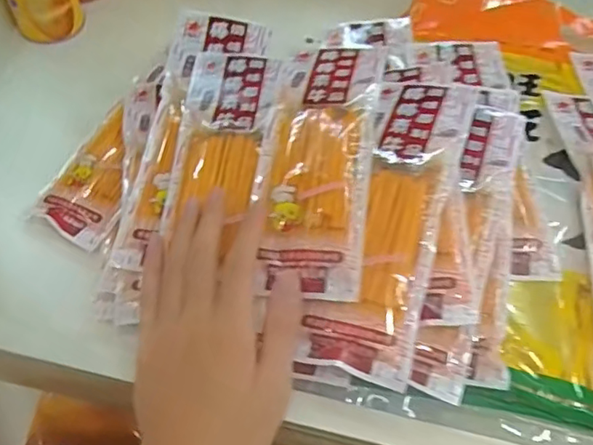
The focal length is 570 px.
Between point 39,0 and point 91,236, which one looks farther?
point 39,0

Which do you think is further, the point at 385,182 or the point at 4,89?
the point at 4,89

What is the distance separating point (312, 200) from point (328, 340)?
93 millimetres

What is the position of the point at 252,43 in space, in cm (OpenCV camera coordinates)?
(-3.7, -15.1, 48.2)

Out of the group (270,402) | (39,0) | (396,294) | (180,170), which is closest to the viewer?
(270,402)

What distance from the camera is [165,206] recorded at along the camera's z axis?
407 mm

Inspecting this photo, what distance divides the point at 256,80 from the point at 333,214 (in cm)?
14.9

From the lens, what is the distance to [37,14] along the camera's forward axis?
22.26 inches

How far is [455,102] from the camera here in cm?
41.3

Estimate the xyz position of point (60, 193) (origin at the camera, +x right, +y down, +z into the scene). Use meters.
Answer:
(-0.193, -0.024, 0.464)

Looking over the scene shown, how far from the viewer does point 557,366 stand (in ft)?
1.194

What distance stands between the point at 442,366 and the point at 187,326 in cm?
15.5

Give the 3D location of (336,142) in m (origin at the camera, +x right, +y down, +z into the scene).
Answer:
(0.028, -0.056, 0.398)

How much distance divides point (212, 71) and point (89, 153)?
12.6 cm

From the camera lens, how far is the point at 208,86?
0.455 metres

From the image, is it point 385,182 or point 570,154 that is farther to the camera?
point 570,154

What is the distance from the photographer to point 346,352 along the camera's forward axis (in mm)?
337

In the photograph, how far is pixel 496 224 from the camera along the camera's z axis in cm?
39.2

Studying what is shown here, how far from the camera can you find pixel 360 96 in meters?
0.418

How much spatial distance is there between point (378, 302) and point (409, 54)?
26.0 cm

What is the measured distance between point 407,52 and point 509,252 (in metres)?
0.211

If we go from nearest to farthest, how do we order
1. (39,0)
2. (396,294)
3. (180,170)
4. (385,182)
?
(396,294) → (385,182) → (180,170) → (39,0)

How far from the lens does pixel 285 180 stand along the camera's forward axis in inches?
15.27
